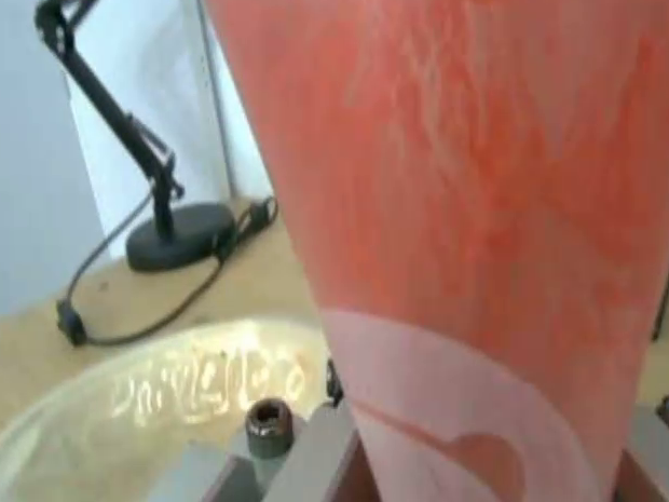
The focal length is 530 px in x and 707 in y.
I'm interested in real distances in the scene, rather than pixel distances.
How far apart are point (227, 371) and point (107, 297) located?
0.316 meters

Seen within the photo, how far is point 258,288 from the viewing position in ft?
1.827

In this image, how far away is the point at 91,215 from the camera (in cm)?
109.1

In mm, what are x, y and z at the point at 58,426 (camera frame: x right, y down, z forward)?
(-159, 78, 319)

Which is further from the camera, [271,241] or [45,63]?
[45,63]

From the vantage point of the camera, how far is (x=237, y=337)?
34.5 centimetres

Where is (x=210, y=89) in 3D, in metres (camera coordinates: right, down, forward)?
(-0.192, -0.191, 0.863)

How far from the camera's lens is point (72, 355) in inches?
19.86

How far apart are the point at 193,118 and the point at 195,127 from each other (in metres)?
0.012

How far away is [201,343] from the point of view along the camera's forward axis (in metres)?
0.350

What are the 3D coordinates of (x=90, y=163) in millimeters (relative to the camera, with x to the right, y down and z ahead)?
(-472, -126, 1079)

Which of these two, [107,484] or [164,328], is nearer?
[107,484]

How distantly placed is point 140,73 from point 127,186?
209 millimetres

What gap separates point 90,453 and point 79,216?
0.844 m

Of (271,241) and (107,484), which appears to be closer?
(107,484)

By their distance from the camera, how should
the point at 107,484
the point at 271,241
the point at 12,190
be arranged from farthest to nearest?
the point at 12,190 > the point at 271,241 > the point at 107,484

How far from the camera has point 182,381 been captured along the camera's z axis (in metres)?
0.345

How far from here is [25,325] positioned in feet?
1.871

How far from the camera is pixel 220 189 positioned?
90.2cm

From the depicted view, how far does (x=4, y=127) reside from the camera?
37.95 inches

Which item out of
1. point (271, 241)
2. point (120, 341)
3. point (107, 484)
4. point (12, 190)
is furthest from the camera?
point (12, 190)

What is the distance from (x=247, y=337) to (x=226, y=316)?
18.3 centimetres

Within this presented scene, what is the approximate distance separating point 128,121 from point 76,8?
5.77 inches
